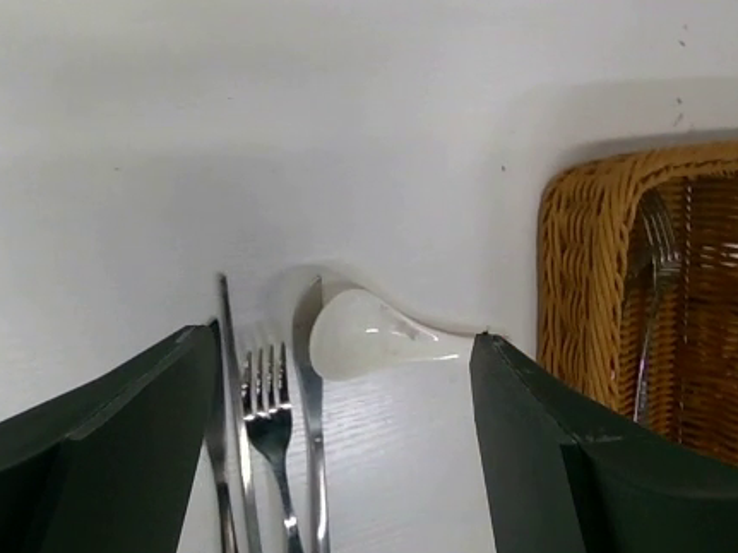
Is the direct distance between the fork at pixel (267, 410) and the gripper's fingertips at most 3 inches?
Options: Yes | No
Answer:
No
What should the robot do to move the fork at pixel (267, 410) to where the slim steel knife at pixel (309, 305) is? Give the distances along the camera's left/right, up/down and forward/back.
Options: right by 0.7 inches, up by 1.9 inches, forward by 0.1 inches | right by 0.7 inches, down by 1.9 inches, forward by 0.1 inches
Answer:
right by 0.7 inches, up by 1.9 inches, forward by 0.1 inches
